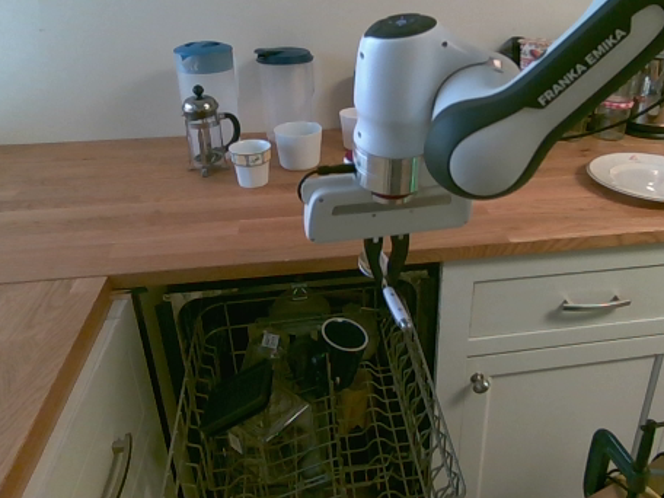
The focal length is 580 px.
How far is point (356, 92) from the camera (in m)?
0.594
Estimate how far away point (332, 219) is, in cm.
66.6
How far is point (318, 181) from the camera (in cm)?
64.9
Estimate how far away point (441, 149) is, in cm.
50.5
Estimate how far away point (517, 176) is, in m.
0.505
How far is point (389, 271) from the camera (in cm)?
74.2
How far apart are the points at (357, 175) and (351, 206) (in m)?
0.041
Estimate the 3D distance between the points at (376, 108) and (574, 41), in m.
0.198
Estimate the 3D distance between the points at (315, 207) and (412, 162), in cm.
12.3
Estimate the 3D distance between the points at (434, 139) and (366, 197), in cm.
16.7
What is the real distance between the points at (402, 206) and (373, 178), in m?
0.071
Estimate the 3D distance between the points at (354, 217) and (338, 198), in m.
0.035
